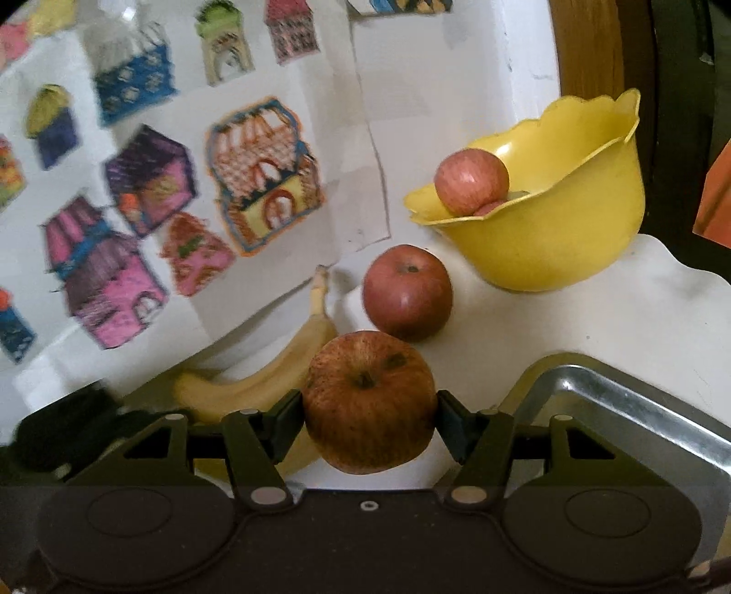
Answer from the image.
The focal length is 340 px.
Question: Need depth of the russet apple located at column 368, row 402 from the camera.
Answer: 11.3 cm

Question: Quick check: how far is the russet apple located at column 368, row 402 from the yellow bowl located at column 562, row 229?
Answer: 15.4 cm

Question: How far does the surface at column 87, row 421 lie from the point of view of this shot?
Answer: 14.9 cm

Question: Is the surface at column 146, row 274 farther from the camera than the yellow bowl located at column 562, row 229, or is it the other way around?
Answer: the surface at column 146, row 274

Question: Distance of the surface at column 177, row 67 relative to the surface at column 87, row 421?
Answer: 23.0 cm

